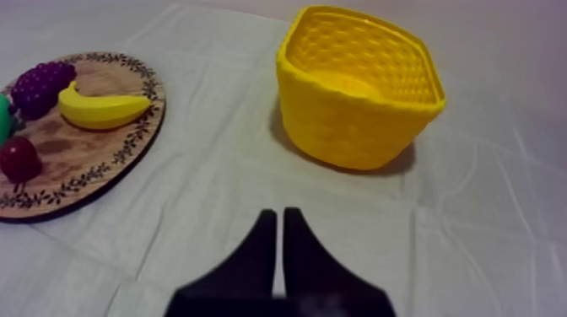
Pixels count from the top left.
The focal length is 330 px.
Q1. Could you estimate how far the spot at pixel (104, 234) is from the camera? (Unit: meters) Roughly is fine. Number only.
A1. 0.26

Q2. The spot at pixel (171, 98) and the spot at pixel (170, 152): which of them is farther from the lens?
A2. spot at pixel (171, 98)

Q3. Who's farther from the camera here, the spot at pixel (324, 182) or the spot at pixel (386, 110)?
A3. spot at pixel (324, 182)

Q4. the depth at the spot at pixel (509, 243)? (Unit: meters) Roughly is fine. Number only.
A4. 0.33

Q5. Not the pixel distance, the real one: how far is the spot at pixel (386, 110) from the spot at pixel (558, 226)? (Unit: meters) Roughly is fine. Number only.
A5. 0.35

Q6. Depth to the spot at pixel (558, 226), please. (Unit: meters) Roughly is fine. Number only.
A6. 0.36

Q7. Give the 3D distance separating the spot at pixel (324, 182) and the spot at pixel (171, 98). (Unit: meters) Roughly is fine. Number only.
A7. 0.22

